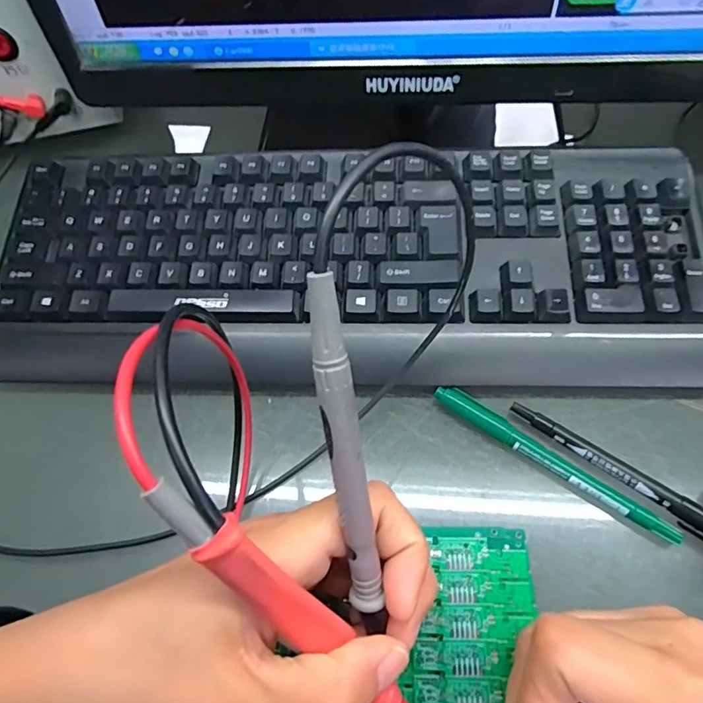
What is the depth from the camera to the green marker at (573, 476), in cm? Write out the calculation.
Edge pixels: (435, 388), (680, 543)
Real size across the view ~ 15.6 cm
Size in the image = sqrt((680 - 435)**2 + (543 - 388)**2) = 290 px
Focal length ~ 490 px
Depth = focal length * real size / size in the image = 490 * 15.6 / 290 = 26.4 cm
